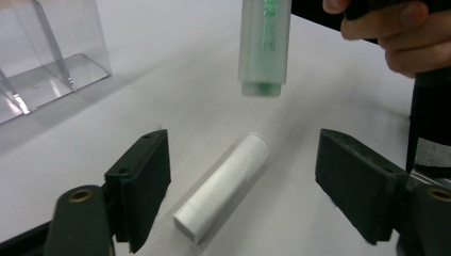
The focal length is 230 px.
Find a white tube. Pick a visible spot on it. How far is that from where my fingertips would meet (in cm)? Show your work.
Where the fingertips would meet: at (245, 143), depth ≈ 11.4 cm
White tube: at (195, 217), depth ≈ 13.9 cm
Forward = object depth − fingertip depth = 13.9 − 11.4 = 2.5 cm
Right of the fingertips ≈ -2.8 cm
Down from the fingertips ≈ 4.6 cm
Distance = √(forward² + right² + down²) = √(2.5² + (-2.8)² + 4.6²) = 5.9 cm
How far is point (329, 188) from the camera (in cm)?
9.3
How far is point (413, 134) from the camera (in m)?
0.258
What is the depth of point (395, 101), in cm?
29.9
